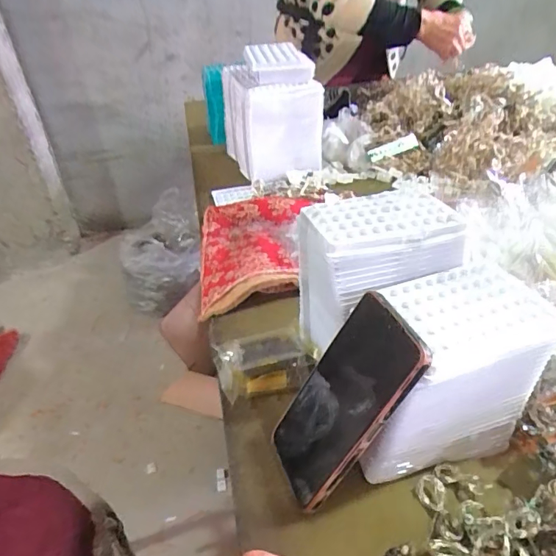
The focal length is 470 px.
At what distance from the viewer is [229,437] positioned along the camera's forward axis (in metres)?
0.42

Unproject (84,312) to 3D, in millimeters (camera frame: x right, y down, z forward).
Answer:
(-681, 120, 1633)

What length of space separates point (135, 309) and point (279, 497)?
133.7 cm

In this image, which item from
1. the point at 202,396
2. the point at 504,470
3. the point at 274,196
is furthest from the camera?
the point at 202,396

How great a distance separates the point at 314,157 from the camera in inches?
30.96

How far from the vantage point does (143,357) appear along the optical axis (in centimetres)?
146.3

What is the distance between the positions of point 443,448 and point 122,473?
0.99 m

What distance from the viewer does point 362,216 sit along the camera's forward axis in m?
0.39

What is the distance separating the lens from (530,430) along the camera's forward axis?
0.38 m

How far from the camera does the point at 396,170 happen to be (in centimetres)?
80.6

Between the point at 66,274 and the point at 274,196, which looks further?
the point at 66,274

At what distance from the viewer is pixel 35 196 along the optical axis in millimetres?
1706

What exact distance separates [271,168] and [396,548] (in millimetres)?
632

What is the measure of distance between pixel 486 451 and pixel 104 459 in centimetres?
102.9

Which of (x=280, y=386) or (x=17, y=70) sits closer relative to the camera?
(x=280, y=386)

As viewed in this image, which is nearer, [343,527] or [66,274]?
[343,527]

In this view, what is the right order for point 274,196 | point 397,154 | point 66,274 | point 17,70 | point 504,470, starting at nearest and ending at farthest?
point 504,470 → point 274,196 → point 397,154 → point 17,70 → point 66,274

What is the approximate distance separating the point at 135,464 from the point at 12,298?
0.96m

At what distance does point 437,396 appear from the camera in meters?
0.33

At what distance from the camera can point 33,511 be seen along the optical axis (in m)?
0.62

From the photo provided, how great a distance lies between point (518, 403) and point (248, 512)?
231 millimetres

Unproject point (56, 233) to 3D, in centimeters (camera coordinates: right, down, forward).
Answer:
(-86.3, -17.3, 180.9)

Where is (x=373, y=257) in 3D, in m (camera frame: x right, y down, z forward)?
(0.075, -0.016, 0.365)
